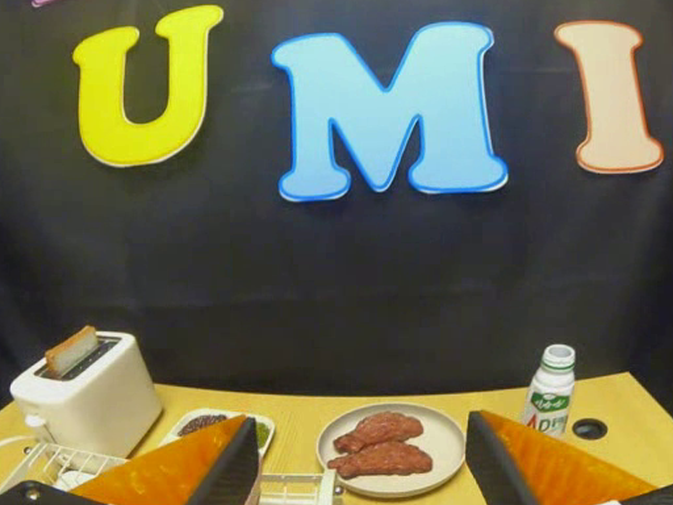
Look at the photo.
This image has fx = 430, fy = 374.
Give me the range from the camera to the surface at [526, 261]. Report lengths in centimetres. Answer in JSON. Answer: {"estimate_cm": 64}
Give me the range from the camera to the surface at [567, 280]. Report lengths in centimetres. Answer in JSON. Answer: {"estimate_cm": 63}
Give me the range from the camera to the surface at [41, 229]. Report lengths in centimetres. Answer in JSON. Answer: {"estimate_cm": 72}
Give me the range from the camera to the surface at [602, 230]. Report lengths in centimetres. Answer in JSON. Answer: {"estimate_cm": 61}
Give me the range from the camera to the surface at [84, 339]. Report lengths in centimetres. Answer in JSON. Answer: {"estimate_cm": 56}
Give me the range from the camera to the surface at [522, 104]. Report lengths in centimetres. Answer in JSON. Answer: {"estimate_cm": 59}
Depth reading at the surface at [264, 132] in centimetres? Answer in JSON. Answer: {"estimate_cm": 65}
